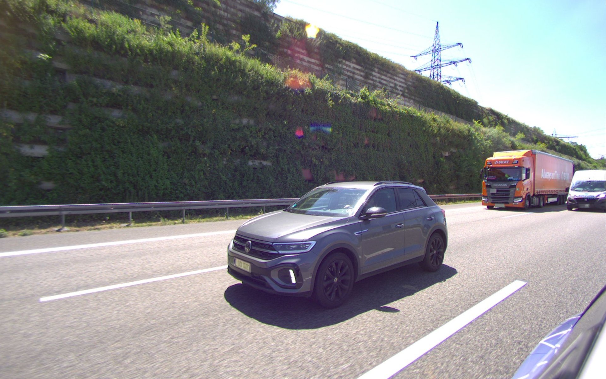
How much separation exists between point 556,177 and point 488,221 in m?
17.3

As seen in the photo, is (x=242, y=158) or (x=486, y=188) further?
(x=486, y=188)

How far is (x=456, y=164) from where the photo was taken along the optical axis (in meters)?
36.5

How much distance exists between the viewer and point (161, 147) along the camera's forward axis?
1500 cm

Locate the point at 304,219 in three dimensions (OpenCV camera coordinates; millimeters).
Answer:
(78, 475, 4535)

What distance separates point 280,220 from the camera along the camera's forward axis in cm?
484

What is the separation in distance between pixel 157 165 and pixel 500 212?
59.0 ft

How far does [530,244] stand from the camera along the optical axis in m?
7.94

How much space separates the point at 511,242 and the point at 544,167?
1867 cm

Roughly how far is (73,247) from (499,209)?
2145 centimetres

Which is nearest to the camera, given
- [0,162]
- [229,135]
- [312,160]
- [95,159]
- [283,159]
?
[0,162]

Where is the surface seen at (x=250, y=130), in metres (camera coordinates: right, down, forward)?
(-2.89, -3.14, 18.53)

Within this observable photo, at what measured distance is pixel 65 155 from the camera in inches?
494

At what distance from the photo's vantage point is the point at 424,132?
32368 millimetres

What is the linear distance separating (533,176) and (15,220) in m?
27.6

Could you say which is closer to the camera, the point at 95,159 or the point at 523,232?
the point at 523,232

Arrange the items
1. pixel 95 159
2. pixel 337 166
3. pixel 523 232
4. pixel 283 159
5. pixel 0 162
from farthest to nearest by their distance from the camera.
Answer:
pixel 337 166, pixel 283 159, pixel 95 159, pixel 0 162, pixel 523 232

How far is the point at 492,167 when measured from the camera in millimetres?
22402

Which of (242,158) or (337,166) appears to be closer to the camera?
(242,158)

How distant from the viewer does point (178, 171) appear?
50.9 ft

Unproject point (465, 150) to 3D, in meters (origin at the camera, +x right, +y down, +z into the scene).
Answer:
(19.74, -4.04, 37.07)

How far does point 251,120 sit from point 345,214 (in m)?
15.6

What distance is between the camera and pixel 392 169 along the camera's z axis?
90.2ft
